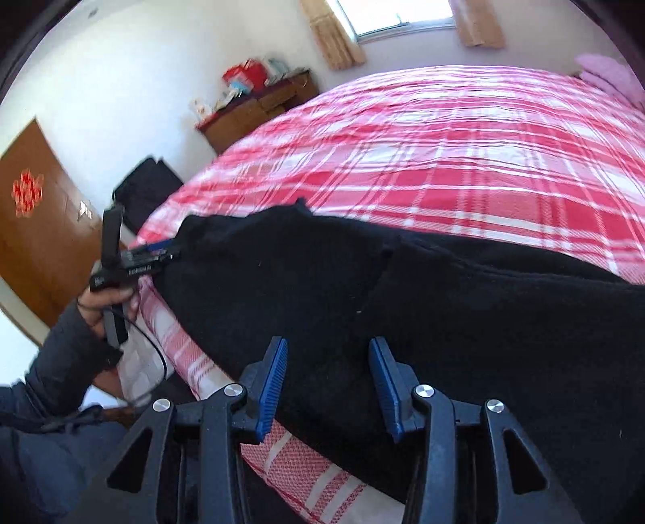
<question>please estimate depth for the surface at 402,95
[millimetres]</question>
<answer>approx. 487 mm</answer>
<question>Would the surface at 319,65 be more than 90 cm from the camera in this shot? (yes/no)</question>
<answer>yes</answer>
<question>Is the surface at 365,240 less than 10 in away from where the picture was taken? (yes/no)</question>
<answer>yes</answer>
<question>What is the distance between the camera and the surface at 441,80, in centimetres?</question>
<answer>approx. 51.8 cm</answer>
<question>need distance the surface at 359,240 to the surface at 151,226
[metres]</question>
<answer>approx. 0.580 m</answer>
